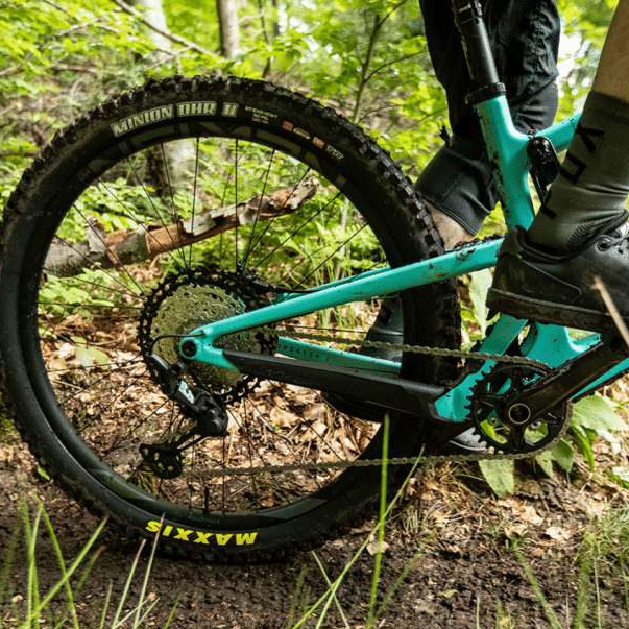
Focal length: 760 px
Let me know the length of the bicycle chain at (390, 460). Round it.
0.5 meters

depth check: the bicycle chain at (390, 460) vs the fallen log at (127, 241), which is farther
the fallen log

